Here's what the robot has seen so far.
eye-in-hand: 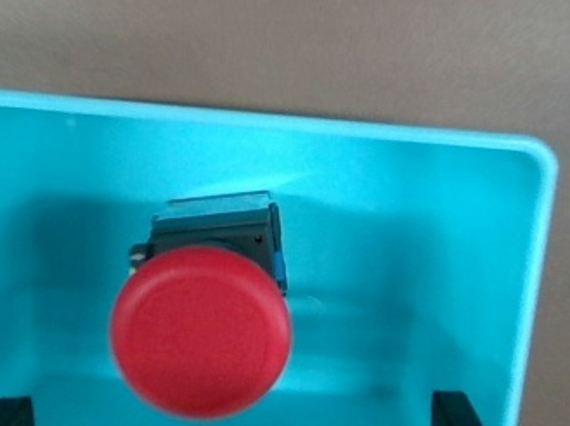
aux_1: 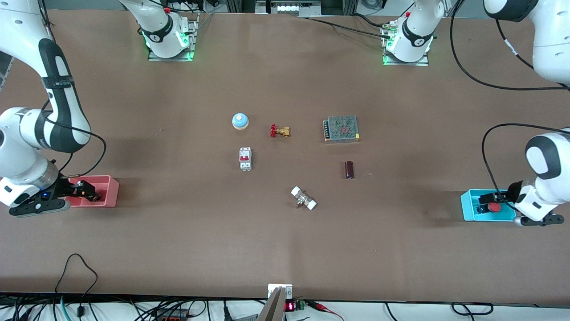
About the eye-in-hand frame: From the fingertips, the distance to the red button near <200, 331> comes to three centimetres.
